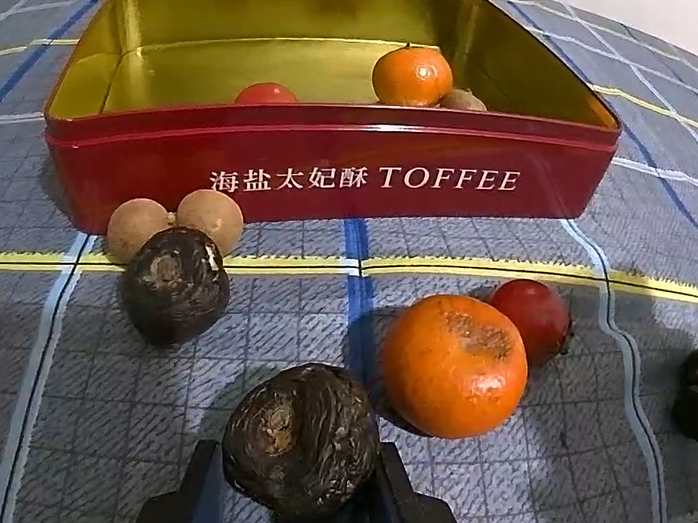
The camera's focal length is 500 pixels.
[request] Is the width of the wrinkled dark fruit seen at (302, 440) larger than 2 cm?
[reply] yes
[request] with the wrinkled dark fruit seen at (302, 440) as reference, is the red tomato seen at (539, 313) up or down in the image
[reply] up
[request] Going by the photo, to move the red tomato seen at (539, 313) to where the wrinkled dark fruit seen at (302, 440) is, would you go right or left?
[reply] left
